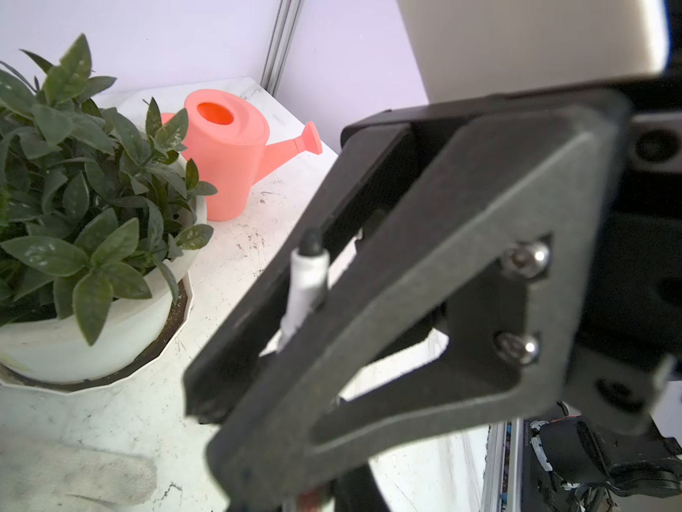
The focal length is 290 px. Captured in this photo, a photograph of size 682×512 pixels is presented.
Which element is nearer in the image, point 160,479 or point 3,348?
point 3,348

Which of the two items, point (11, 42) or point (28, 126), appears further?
point (11, 42)

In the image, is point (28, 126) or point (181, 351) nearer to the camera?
point (28, 126)

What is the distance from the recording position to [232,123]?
1.014 feet

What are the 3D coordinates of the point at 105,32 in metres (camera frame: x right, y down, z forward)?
(-0.313, -0.277, 0.345)

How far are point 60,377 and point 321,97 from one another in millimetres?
631

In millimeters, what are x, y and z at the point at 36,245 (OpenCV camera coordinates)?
(-113, -4, 95)

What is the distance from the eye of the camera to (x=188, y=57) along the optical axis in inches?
18.49

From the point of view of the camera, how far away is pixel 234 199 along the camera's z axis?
35.8 centimetres

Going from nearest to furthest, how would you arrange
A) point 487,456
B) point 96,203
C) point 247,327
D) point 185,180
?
point 247,327
point 96,203
point 185,180
point 487,456

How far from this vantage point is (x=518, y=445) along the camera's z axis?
16.35 inches

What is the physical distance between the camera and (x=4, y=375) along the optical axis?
0.616 ft

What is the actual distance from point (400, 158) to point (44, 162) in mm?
152

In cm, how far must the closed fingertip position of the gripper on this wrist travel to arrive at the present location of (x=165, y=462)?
20.9

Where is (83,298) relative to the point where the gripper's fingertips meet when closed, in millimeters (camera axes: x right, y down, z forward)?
(-85, -35, 4)

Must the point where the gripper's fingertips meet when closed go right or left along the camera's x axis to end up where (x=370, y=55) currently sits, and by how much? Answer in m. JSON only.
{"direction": "right", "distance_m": 0.065}

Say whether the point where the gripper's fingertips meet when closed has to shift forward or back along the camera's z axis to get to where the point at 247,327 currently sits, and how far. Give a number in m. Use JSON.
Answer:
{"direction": "back", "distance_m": 0.034}

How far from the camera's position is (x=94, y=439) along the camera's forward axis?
0.205 metres

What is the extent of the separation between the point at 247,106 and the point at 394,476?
1.374 ft

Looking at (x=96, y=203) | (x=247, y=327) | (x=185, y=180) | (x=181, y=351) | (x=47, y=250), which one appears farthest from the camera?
(x=181, y=351)

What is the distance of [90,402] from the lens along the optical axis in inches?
8.40

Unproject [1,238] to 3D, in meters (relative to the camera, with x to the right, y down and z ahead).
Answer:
(-0.147, -0.007, 0.108)

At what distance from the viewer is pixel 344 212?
70 mm

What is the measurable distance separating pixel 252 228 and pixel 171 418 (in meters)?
0.233

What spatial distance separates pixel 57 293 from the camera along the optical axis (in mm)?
104

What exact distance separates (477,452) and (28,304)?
0.453m
